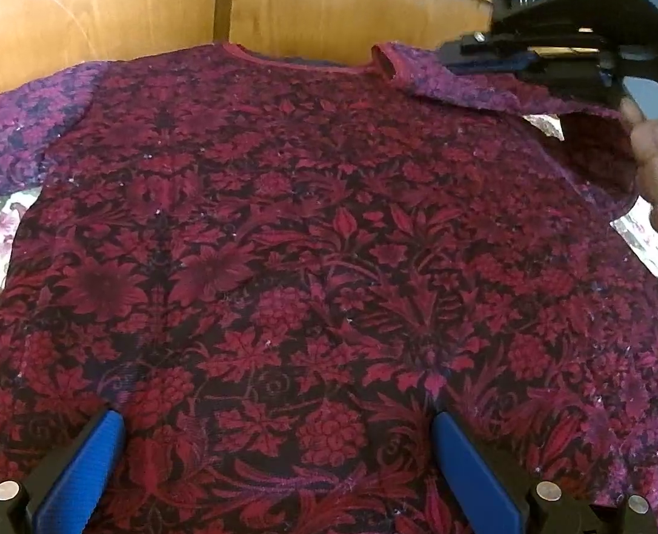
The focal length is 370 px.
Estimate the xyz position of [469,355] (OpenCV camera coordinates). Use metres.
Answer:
(0.052, 0.031, 0.127)

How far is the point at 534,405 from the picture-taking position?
0.12 meters

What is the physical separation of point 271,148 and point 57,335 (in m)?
0.14

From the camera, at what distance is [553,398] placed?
0.12 metres

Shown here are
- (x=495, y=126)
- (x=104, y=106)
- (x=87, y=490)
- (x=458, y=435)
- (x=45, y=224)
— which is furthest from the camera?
(x=495, y=126)

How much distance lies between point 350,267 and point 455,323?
4.5cm

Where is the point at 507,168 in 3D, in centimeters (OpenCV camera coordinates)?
(13.3, -7.5, 24.5)

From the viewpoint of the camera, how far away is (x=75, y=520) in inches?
2.17

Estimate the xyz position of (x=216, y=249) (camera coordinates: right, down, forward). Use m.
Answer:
(-0.042, -0.007, 0.135)

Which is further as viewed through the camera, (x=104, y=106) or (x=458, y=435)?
(x=104, y=106)

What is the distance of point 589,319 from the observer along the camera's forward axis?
160 mm

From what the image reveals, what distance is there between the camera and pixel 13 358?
0.283 ft

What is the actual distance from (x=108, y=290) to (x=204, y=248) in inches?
1.55

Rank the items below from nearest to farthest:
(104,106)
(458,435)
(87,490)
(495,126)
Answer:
(87,490), (458,435), (104,106), (495,126)

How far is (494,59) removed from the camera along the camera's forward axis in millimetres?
213

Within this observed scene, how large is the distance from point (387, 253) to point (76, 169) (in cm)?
15.8

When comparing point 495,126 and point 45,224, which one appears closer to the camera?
point 45,224

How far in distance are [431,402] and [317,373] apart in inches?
1.54

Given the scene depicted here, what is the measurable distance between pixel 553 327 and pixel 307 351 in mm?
116

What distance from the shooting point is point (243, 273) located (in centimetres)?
12.9

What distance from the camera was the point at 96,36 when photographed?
0.29 metres

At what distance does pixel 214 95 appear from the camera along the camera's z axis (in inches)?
8.77
